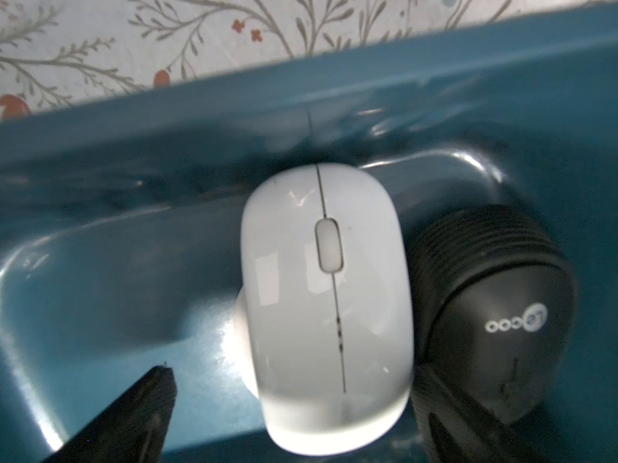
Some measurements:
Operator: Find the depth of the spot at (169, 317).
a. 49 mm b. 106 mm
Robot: b
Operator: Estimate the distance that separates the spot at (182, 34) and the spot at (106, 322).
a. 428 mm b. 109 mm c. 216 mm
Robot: b
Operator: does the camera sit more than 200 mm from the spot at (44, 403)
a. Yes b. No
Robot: b
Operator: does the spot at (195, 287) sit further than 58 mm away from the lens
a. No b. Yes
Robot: b
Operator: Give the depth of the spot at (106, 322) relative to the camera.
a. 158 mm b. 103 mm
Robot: b
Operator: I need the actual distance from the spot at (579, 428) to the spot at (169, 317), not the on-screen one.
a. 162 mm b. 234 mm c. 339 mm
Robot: a
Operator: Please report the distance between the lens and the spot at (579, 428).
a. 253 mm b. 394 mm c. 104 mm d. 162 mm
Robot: c
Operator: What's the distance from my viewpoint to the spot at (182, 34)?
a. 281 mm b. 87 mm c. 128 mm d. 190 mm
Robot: b
